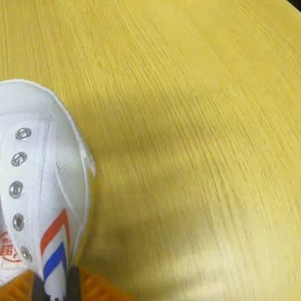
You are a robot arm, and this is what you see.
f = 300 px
**Question:** What's the distance from my viewpoint to the white canvas shoe at (14, 179)? Give it in mm.
**Answer:** 128mm

**Question:** Of the two, the wooden table at (243, 161) and the spot at pixel (284, 252), which is closest to the camera?
**Answer:** the spot at pixel (284, 252)

**Question:** is the spot at pixel (210, 243) nearer to camera compared to the spot at pixel (191, 60)
**Answer:** yes

**Question:** does the spot at pixel (242, 210) sit further than 500mm away from the lens
**Answer:** no

**Question:** Is the spot at pixel (146, 171) nearer than 100mm to the camera or not?
**Answer:** no

